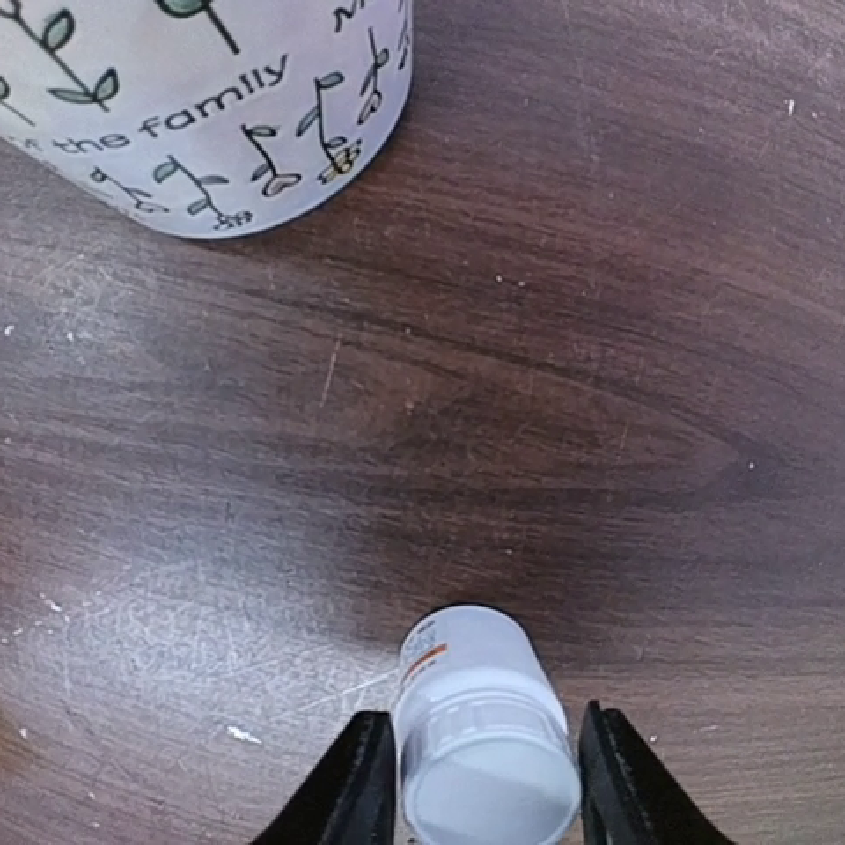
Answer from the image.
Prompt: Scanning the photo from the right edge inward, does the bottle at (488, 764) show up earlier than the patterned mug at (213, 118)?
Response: yes

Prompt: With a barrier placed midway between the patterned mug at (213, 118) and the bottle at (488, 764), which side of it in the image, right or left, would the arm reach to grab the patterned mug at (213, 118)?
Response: left

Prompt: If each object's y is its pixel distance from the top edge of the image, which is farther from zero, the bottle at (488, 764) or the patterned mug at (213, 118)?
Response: the bottle

